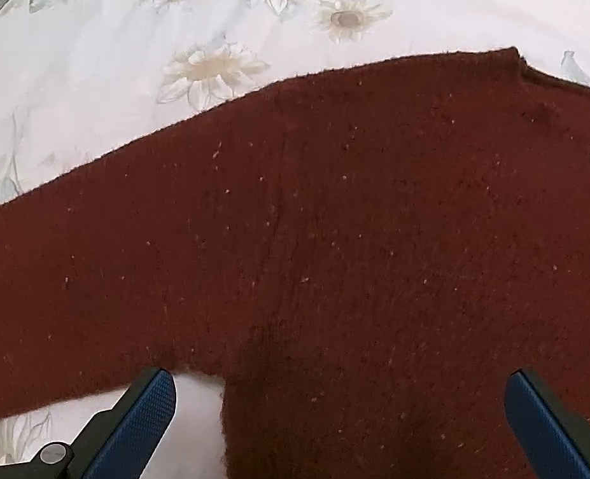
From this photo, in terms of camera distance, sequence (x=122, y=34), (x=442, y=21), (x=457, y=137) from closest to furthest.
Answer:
(x=457, y=137)
(x=442, y=21)
(x=122, y=34)

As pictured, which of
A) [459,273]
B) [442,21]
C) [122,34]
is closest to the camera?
[459,273]

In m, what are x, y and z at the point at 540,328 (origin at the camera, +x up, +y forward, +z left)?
(-0.040, 0.150, -0.110)

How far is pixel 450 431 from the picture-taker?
0.457 ft

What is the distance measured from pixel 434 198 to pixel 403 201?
0.051ft

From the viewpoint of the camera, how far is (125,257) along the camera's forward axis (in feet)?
0.649

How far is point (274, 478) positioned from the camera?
0.470 ft

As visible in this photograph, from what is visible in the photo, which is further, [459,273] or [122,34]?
[122,34]

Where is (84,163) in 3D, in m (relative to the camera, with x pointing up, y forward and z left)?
(0.055, 0.247, 0.150)

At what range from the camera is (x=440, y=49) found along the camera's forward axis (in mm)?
245

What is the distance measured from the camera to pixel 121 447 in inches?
3.08

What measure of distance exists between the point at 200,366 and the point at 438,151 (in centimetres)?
16.0

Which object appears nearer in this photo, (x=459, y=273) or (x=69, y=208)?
(x=459, y=273)

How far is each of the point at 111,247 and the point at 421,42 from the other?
0.809 ft

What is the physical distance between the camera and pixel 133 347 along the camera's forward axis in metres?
0.175

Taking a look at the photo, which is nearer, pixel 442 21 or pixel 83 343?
pixel 83 343

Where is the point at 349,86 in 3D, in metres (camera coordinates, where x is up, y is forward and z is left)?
(0.092, 0.223, -0.031)

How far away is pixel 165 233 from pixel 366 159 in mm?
112

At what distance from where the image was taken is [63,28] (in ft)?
1.270

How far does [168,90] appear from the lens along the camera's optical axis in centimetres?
26.6

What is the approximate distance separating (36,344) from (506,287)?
254mm

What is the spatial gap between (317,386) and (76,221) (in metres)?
0.173

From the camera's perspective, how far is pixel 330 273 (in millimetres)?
176
